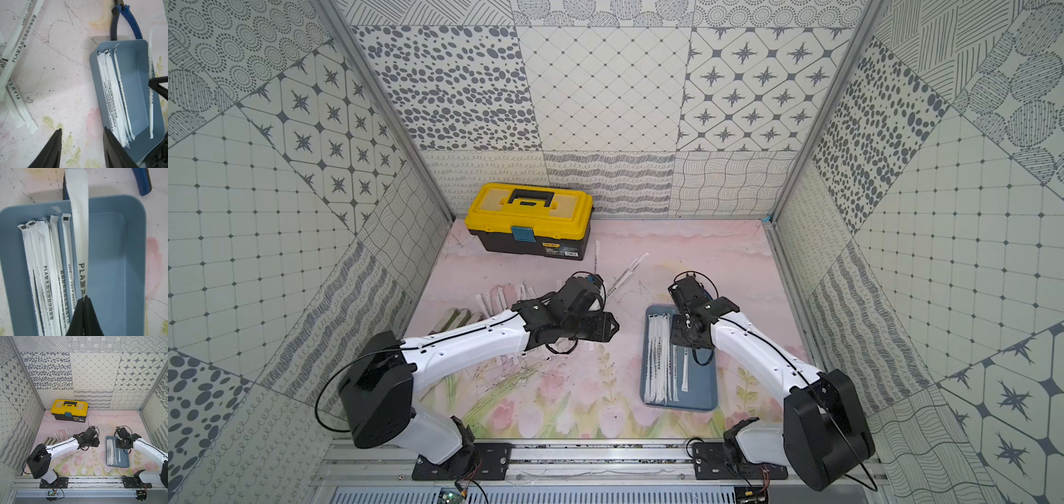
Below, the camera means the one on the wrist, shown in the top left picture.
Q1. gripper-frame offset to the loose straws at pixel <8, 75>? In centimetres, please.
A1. Move 12.9 centimeters to the left, 2.4 centimeters up and 8.8 centimeters forward.

